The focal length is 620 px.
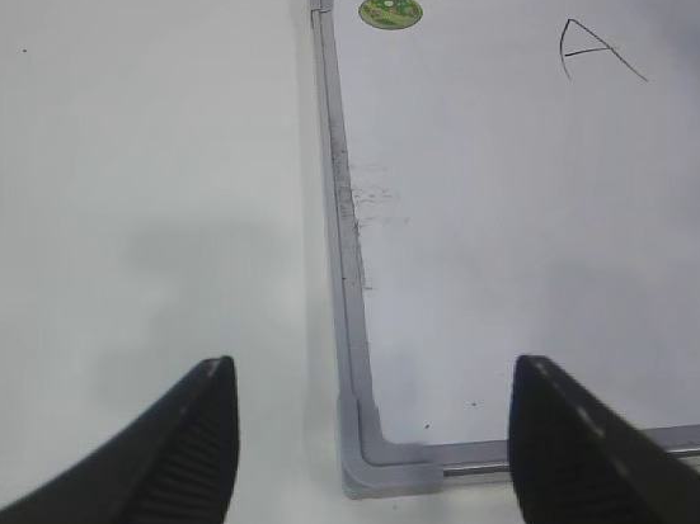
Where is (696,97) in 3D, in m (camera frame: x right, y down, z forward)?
(0.261, -0.125, 0.466)

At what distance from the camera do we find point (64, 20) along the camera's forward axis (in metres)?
0.535

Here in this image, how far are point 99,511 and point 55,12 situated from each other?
1.893ft

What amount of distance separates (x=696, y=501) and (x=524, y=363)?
0.044m

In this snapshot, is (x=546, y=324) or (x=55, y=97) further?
(x=55, y=97)

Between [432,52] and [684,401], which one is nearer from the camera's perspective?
[684,401]

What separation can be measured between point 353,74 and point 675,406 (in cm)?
31.9

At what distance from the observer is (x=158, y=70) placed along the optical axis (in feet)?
1.621

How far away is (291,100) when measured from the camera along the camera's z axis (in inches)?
18.53

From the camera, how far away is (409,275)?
37.0 cm

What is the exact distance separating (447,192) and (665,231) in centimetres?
13.6

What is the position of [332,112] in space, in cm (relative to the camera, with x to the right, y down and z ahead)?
(-1.3, -11.1, 45.7)

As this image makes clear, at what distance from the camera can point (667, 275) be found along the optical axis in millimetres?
369

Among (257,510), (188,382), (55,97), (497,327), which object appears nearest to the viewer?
(188,382)

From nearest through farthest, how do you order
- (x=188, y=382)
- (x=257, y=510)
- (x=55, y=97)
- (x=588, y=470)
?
(x=588, y=470)
(x=188, y=382)
(x=257, y=510)
(x=55, y=97)

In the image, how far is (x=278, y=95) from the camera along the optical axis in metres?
0.475

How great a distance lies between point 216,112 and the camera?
1.522ft

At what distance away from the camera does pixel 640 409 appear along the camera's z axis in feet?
1.051

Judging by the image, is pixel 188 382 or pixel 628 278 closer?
pixel 188 382

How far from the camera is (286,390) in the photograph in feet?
1.093

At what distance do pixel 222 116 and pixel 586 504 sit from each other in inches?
16.55

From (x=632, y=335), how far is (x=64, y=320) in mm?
316

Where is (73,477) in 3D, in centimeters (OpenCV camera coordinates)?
(-3.4, 2.7, 8.0)
